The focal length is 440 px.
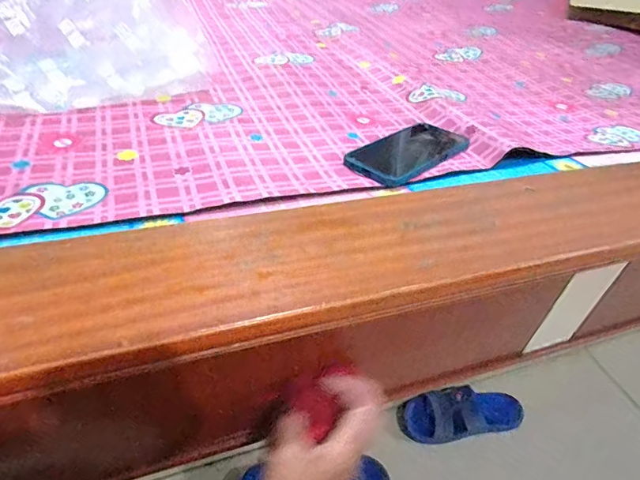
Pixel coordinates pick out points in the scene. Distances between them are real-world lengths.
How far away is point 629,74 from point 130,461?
1024mm

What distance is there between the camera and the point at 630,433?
3.344ft

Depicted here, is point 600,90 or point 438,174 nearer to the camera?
point 438,174

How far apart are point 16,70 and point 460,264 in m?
0.613

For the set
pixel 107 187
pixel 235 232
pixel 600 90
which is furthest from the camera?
pixel 600 90

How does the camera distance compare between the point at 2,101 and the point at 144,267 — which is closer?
the point at 144,267

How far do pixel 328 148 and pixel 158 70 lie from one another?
26.8 centimetres

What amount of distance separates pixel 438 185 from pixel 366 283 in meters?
0.180

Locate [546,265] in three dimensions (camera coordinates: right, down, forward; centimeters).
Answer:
(20.2, 2.3, 39.2)

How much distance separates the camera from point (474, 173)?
49.6cm

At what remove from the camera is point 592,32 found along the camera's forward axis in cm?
103.6

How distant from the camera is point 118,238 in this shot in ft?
1.188

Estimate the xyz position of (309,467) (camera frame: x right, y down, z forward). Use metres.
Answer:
(-0.009, 0.185, 0.357)

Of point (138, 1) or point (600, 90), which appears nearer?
point (138, 1)

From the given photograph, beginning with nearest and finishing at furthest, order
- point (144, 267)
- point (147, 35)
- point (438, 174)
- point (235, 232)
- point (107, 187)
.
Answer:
point (144, 267) < point (235, 232) < point (107, 187) < point (438, 174) < point (147, 35)

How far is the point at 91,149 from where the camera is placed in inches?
19.05

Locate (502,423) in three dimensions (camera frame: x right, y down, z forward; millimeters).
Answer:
(384, 386, 921)

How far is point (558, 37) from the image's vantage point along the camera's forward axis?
1.012m

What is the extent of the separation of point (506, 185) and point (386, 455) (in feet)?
2.268

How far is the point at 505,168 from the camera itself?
0.509 meters

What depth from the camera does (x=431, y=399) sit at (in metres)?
0.957

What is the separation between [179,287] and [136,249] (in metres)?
0.057

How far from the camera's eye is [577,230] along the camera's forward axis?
420 mm
